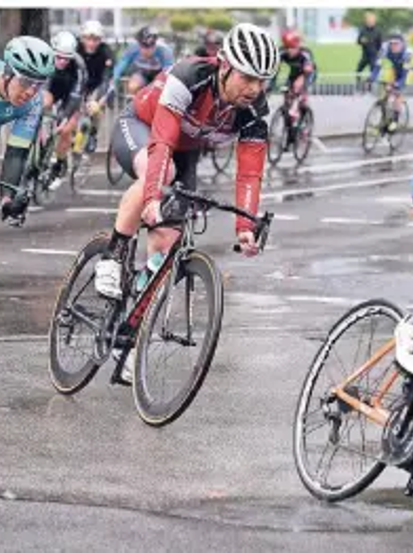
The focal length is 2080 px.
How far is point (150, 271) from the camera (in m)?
10.078
